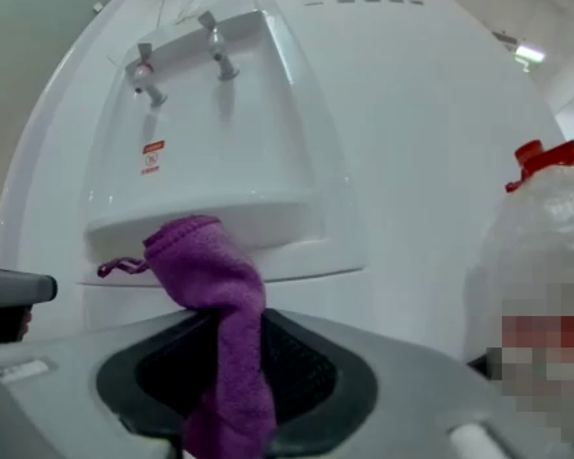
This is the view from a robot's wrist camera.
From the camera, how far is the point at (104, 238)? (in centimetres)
11.6
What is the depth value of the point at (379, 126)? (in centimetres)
19.1
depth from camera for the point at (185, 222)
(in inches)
3.6
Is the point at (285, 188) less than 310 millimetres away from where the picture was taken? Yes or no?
Yes.
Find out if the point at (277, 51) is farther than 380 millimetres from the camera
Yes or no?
No.
